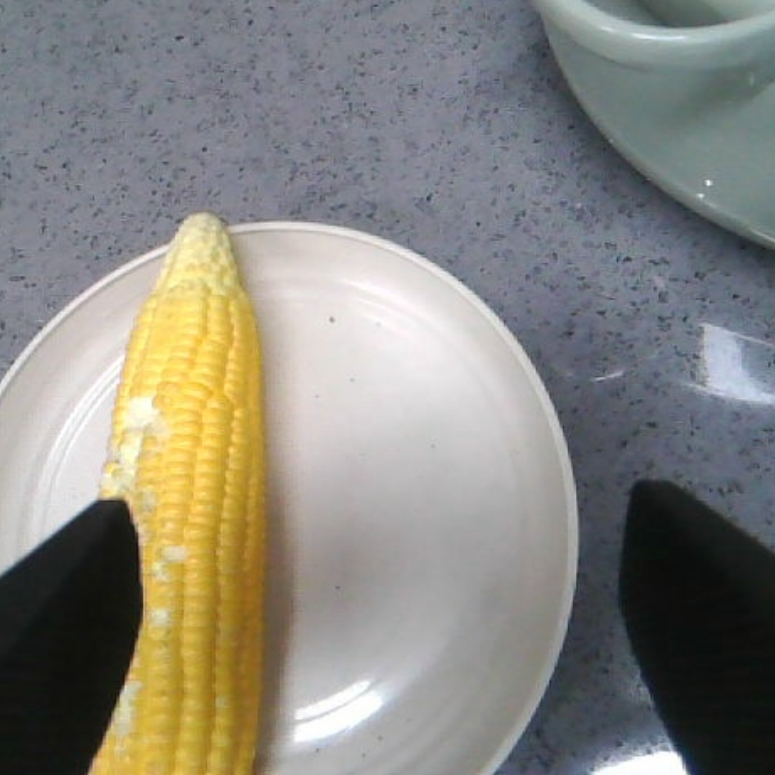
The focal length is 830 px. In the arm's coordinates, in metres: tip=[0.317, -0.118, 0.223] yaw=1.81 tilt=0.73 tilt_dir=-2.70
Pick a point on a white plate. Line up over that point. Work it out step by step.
White plate: pixel (423, 539)
Going straight down, the gripper lands at: (451, 587)
Gap right in the image: about -0.009 m
Gap up in the image: about 0.015 m
Image right, in the arm's axes = (cos(yaw), sin(yaw)) = (cos(1.81), sin(1.81)) = (-0.237, 0.972)
Image up, in the arm's axes = (-sin(yaw), cos(yaw)) = (-0.972, -0.237)
Move = gap right * image right + gap up * image up = -0.009 * (-0.237, 0.972) + 0.015 * (-0.972, -0.237) = (-0.012, -0.012) m
Target = tip + move = (0.317, -0.118) + (-0.012, -0.012) = (0.305, -0.130) m
Distance to move = sqrt((-0.012)^2 + (-0.012)^2) = 0.017 m
Already lined up (within 0.02 m)? 0.017 < 0.02, so yes
